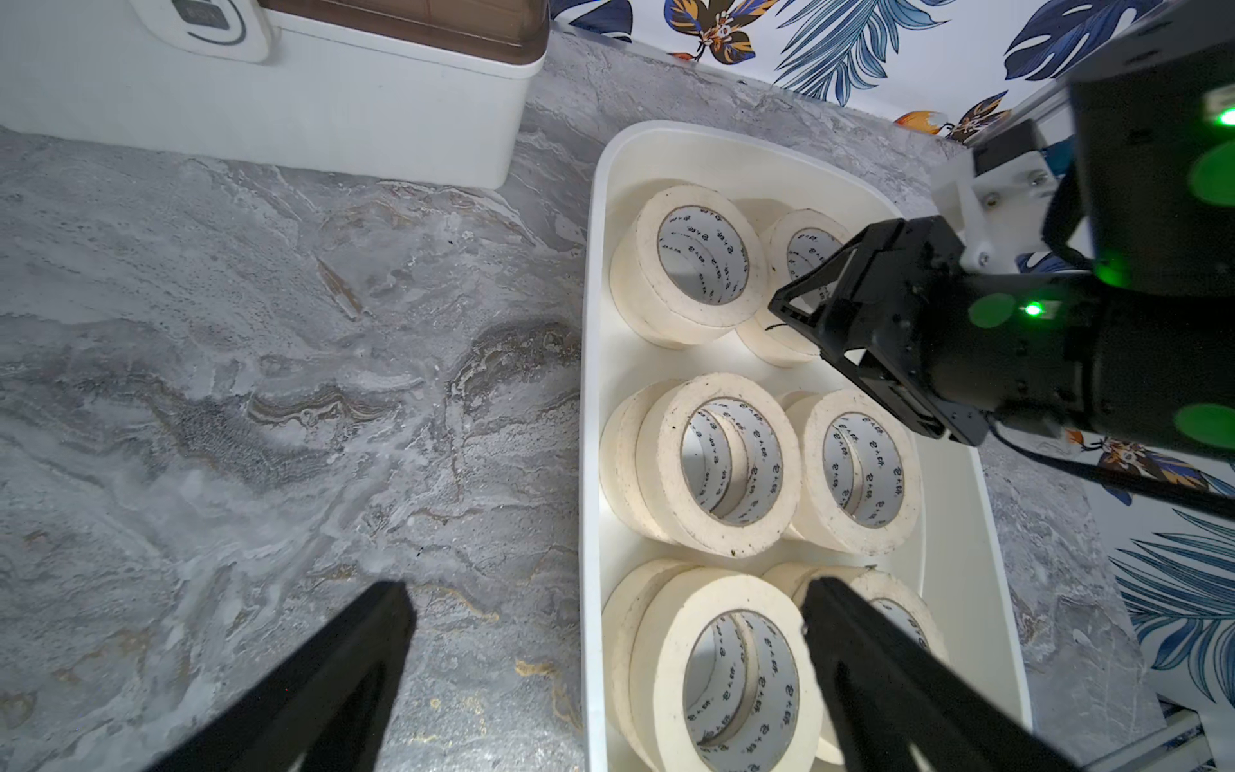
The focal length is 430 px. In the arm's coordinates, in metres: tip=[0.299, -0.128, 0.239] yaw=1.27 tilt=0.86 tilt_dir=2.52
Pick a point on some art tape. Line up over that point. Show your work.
Art tape: at (658, 468)
Where the gripper would land: (494, 550)
Error right in the image ≈ 0.090 m
Error up in the image ≈ 0.047 m
Image right, in the arm's axes = (cos(yaw), sin(yaw)) = (cos(1.27), sin(1.27)) = (0.296, 0.955)
Image up, in the arm's axes = (-sin(yaw), cos(yaw)) = (-0.955, 0.296)
Move = error right * image right + error up * image up = 0.090 * (0.296, 0.955) + 0.047 * (-0.955, 0.296) = (-0.018, 0.100) m
New position = tip + move = (0.299, -0.128) + (-0.018, 0.100) = (0.281, -0.028) m
Length of the move = sqrt((-0.018)^2 + 0.100^2) = 0.102 m
Already lined up (within 0.02 m)? 0.102 >= 0.02, so no
